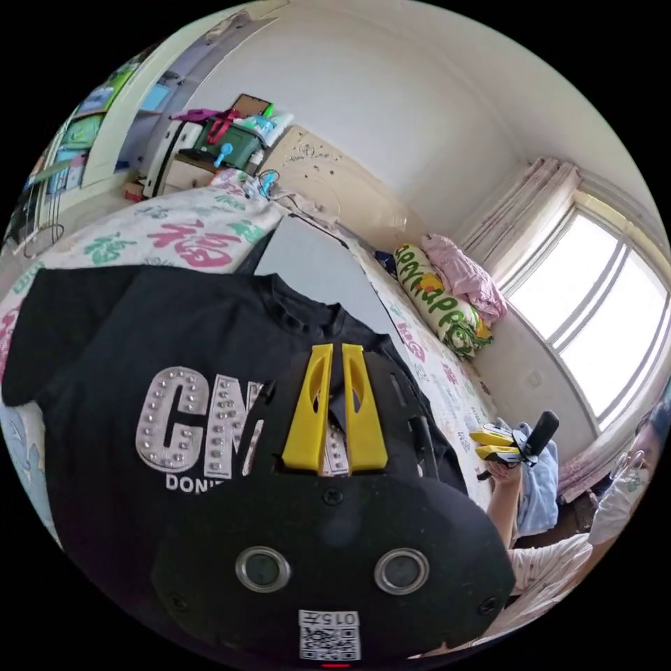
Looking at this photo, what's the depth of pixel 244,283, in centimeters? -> 33.3 cm.
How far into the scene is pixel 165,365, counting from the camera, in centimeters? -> 16.7 cm.
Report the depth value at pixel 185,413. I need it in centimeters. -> 15.3 cm.
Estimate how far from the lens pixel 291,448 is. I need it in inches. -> 2.5 in.
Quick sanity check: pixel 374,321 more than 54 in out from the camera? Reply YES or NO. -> NO.
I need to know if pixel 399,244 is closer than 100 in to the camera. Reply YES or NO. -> YES.
